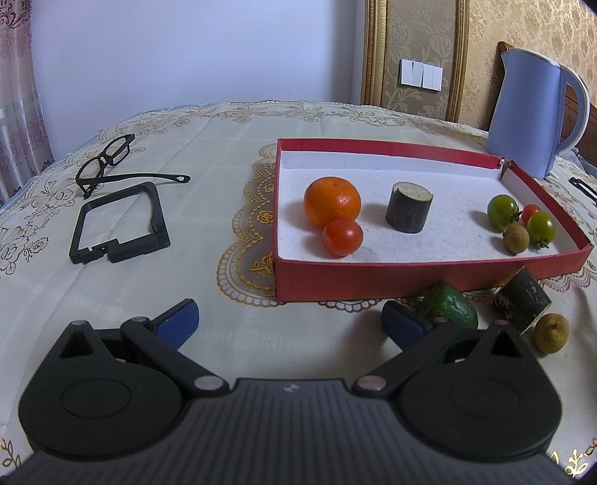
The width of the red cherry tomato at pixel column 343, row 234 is 2.6 centimeters.
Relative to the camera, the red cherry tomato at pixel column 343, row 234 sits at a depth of 17.5 centimeters.
